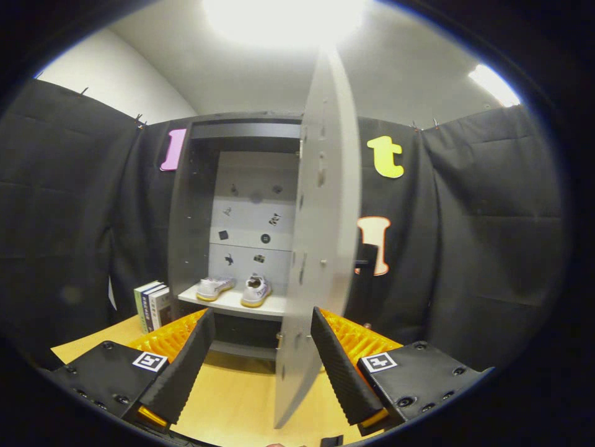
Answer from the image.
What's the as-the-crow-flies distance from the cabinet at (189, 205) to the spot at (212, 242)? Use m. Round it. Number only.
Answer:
0.25
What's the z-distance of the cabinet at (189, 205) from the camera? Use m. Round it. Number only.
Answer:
0.57
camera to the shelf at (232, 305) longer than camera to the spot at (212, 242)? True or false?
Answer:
False.
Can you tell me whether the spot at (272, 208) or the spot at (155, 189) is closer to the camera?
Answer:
spot at (272, 208)
